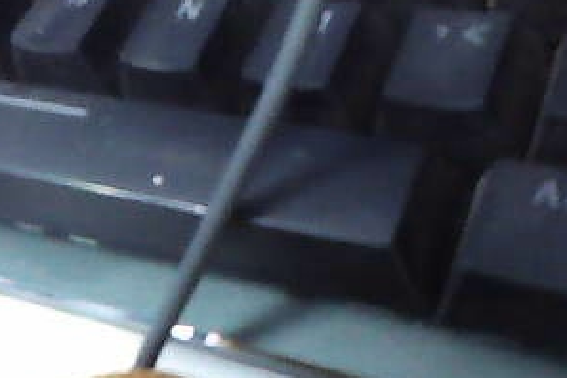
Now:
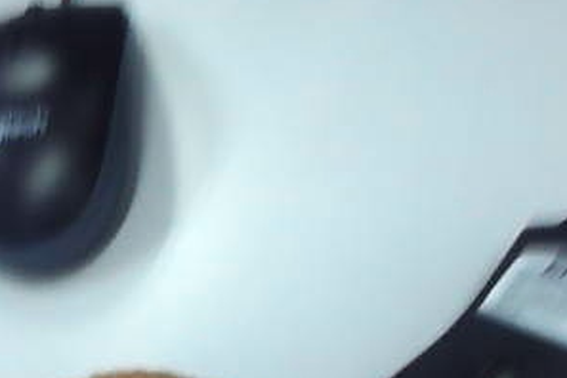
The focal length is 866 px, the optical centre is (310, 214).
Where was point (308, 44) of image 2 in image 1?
out of view
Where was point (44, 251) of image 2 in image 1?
out of view
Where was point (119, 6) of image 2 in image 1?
out of view
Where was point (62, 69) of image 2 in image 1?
out of view
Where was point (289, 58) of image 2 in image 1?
out of view
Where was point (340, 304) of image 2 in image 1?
out of view
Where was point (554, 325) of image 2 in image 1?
out of view
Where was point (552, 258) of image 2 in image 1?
out of view
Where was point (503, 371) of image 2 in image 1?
out of view
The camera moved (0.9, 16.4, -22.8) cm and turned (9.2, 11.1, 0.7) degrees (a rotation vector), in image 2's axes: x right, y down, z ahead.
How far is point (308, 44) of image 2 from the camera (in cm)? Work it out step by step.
Same point in image 1: out of view, so can't triangulate
Estimated depth ≈ 29.7 cm
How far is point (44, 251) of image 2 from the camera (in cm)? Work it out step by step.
Same point in image 1: out of view, so can't triangulate
Estimated depth ≈ 23.6 cm
